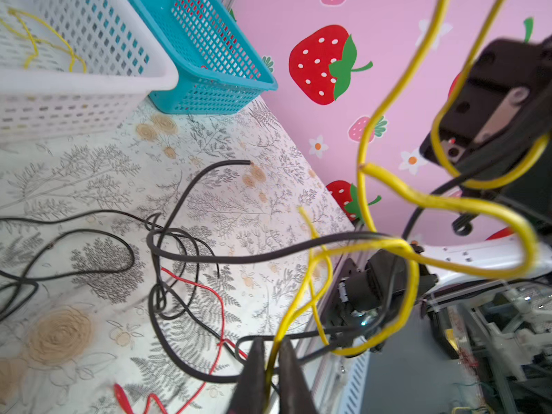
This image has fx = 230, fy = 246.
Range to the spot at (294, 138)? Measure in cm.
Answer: 73.9 cm
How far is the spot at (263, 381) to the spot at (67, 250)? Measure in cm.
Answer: 22.8 cm
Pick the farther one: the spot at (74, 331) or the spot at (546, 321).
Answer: the spot at (546, 321)
